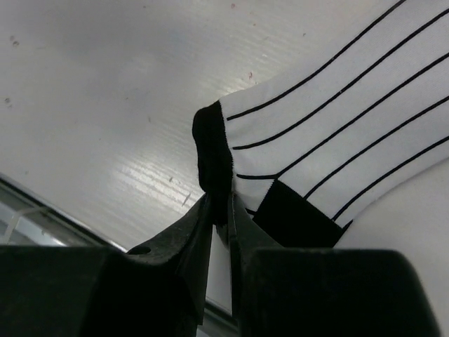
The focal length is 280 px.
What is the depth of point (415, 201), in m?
0.14
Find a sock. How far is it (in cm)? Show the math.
Pixel: (311, 143)
Opposite edges: (307, 62), (384, 193)
Size in pixels = √((384 - 307)² + (193 - 62)²) = 152 px
True size ≈ 8.0 cm
Depth = focal length · true size / size in pixels = 280 · 8.0 / 152 = 14.7 cm
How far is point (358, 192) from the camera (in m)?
0.14
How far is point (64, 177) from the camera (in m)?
0.17
